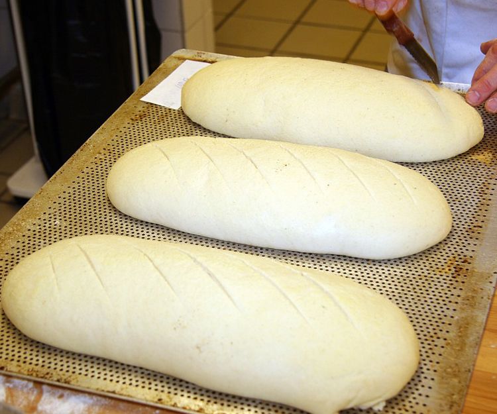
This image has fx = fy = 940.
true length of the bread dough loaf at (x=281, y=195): 34.6 cm
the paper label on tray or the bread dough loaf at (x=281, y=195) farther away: The paper label on tray
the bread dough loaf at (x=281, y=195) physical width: 10.5 cm
